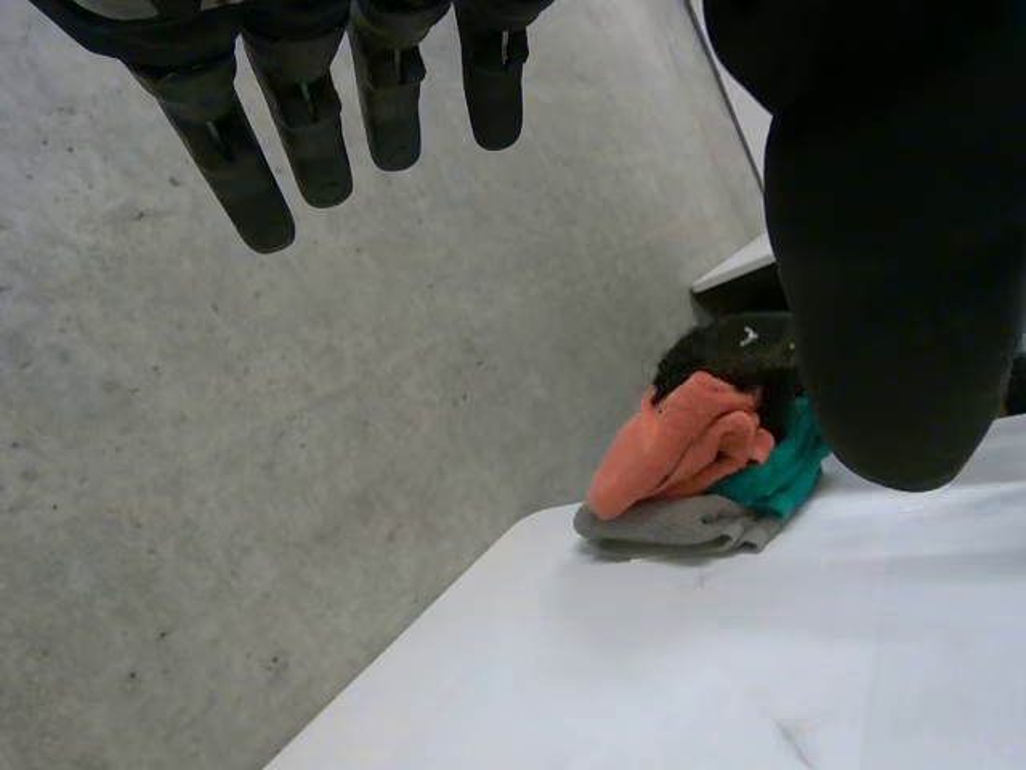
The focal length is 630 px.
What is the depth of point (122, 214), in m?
0.66
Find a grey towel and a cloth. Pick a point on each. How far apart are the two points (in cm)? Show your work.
Grey towel: pixel (707, 525), depth ~ 57.4 cm
Cloth: pixel (685, 441), depth ~ 56.8 cm
Gap across the image ~ 8.0 cm
Depth gap = 57.4 - 56.8 = 0.6 cm
Total distance = sqrt(gap across the image**2 + depth gap**2) = sqrt(8.0**2 + 0.6**2) = 8.0 cm
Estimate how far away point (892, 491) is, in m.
0.57
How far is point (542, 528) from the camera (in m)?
0.89
